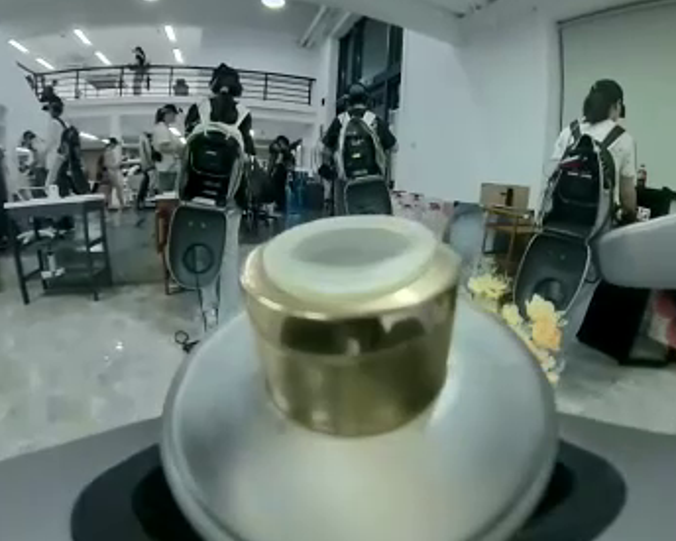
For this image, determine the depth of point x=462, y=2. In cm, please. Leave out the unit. 218.7
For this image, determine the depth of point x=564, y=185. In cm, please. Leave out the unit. 104.4
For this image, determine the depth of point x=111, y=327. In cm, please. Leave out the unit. 157.6
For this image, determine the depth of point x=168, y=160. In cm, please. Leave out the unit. 306.6
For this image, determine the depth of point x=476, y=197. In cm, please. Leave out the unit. 289.0
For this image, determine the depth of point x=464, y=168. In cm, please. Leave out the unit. 297.8
